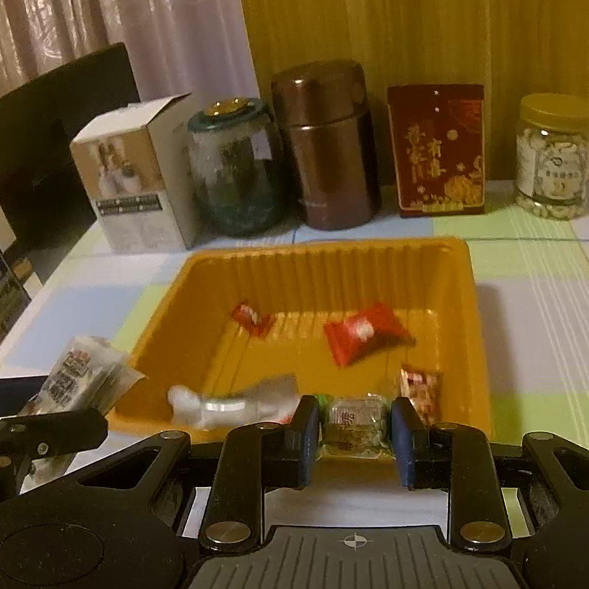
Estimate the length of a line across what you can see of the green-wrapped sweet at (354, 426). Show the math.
Real size ≈ 1.9 cm
Edge pixels: (354, 458), (355, 397)
Size in pixels = √((355 - 354)² + (458 - 397)²) = 61 px
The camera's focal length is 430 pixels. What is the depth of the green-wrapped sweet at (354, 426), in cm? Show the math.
Depth = focal length × real size / size in pixels = 430 × 1.9 / 61 = 13.4 cm
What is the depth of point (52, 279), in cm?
53.8
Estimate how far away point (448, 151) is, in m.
0.46
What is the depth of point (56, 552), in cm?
4.3
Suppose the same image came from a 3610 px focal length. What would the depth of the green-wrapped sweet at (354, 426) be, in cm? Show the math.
Depth = focal length × real size / size in pixels = 3610 × 1.9 / 61 = 112.4 cm
